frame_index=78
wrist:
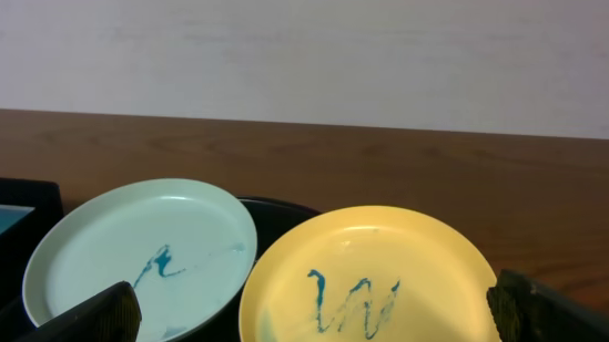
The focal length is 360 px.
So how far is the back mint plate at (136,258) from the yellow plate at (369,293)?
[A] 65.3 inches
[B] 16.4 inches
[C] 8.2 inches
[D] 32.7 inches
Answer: [C] 8.2 inches
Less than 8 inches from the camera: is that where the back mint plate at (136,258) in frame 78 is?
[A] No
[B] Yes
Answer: [A] No
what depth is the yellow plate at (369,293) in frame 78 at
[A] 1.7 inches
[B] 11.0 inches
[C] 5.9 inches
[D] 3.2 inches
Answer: [B] 11.0 inches
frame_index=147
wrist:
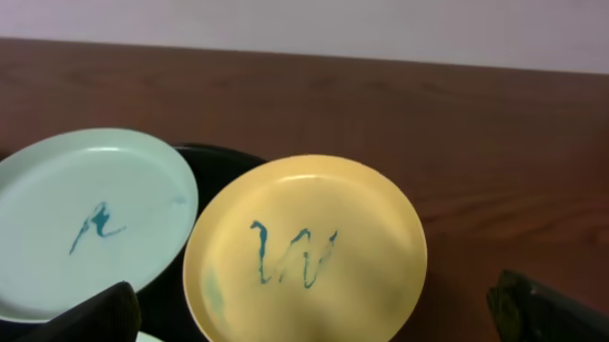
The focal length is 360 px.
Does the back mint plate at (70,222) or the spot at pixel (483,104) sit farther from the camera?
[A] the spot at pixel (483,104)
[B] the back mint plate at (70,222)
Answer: [A] the spot at pixel (483,104)
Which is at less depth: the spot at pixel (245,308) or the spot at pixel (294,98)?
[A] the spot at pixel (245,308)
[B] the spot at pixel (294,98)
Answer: [A] the spot at pixel (245,308)
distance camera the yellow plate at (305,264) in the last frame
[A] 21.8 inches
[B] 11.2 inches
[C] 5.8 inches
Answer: [B] 11.2 inches
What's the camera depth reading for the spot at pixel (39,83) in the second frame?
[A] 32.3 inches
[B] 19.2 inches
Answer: [B] 19.2 inches
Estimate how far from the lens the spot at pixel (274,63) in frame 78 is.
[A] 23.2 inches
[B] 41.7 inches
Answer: [A] 23.2 inches
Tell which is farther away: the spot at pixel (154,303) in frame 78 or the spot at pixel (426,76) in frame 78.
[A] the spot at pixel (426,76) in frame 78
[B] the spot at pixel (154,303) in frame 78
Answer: [A] the spot at pixel (426,76) in frame 78
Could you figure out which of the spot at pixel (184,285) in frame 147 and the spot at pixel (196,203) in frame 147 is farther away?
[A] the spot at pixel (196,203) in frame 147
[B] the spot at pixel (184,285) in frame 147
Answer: [A] the spot at pixel (196,203) in frame 147
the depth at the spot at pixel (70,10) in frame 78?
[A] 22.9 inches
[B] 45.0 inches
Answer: [A] 22.9 inches
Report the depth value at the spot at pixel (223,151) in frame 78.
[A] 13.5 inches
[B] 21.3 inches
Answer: [B] 21.3 inches
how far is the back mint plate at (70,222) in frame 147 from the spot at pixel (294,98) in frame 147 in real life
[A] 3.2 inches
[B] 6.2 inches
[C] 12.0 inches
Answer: [C] 12.0 inches
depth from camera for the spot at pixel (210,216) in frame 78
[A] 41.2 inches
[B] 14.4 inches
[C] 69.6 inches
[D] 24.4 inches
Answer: [B] 14.4 inches
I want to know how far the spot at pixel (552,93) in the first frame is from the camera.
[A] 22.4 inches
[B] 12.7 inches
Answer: [A] 22.4 inches
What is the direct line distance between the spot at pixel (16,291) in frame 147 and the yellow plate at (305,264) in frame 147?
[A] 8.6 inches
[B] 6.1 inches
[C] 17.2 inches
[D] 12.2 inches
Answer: [A] 8.6 inches
